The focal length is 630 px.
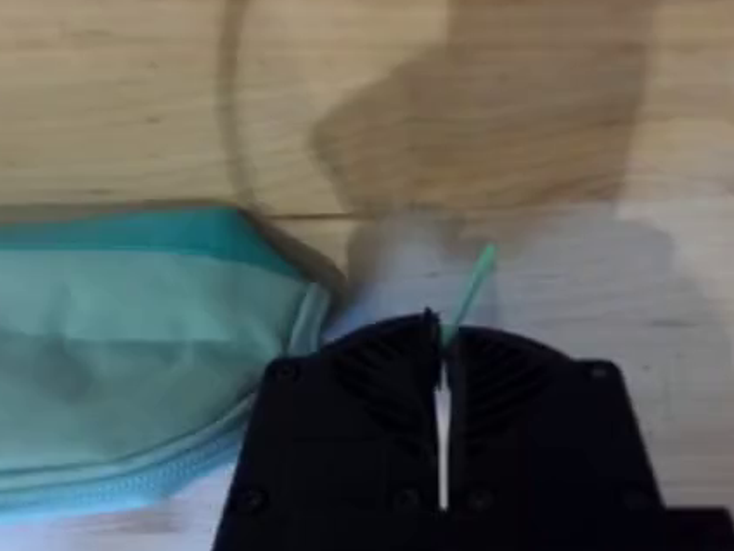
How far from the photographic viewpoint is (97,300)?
0.696 feet

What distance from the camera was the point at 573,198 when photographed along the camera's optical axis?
198 millimetres

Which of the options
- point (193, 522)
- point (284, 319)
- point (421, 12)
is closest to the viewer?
point (421, 12)

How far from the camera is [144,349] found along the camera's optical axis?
0.670 feet

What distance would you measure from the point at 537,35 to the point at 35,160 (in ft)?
0.538

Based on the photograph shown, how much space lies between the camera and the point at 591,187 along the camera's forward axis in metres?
0.197

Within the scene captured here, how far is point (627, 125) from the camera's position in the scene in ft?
0.618

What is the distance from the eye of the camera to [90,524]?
10.91 inches

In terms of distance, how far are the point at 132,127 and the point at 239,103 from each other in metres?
0.036

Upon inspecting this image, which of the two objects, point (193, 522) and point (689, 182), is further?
point (193, 522)

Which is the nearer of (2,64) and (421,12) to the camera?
(421,12)

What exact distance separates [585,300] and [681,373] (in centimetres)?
4.6

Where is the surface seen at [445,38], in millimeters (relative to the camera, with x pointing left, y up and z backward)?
(-24, 70, -188)

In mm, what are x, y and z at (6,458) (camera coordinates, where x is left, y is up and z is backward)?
(101, -52, -190)

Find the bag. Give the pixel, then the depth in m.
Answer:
(52, 349), 0.206 m

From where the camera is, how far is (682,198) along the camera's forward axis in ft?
0.635

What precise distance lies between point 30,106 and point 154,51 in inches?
1.78

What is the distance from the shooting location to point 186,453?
0.625ft
